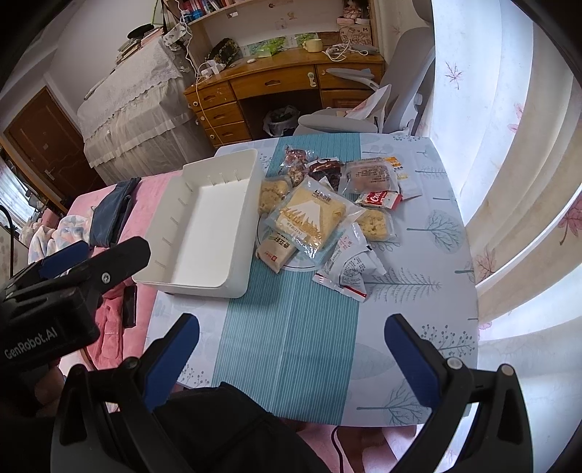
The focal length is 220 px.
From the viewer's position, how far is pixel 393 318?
0.103 meters

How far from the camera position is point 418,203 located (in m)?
0.407

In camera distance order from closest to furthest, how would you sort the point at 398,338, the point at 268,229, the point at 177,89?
the point at 398,338 < the point at 268,229 < the point at 177,89

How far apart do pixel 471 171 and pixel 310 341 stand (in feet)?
1.467

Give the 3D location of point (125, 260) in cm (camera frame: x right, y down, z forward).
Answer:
(-8.5, 0.5, 9.1)

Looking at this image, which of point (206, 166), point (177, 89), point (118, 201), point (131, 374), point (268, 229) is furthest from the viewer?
point (177, 89)

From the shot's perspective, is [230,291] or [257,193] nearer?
[230,291]

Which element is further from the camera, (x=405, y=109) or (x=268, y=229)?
(x=405, y=109)

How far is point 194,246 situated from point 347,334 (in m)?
0.375

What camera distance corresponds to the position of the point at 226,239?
467 millimetres

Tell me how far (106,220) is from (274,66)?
1148 millimetres

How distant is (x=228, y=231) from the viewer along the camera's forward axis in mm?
475

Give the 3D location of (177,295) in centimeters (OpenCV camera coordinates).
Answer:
(-24.7, 9.7, 42.8)

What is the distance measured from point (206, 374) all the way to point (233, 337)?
94mm

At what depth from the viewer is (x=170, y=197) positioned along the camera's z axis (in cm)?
49.2

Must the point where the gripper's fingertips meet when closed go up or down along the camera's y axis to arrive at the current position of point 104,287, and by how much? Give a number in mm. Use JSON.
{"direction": "up", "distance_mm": 20}

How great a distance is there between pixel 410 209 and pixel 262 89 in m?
1.099

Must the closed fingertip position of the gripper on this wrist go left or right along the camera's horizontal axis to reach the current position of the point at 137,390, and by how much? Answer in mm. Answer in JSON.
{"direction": "left", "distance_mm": 58}

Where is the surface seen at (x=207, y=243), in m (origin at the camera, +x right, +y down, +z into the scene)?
(-0.191, -0.017, 0.475)

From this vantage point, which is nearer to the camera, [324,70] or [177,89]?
[324,70]

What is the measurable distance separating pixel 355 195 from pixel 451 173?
0.844 feet

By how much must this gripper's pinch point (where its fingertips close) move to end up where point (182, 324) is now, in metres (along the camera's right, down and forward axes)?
(-0.057, 0.001, -0.030)

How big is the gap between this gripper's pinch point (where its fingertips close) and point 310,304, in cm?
24.4

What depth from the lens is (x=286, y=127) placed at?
1441mm

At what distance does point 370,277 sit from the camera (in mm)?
364

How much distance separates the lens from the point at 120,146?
1.305 metres

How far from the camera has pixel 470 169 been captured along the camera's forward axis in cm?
31.6
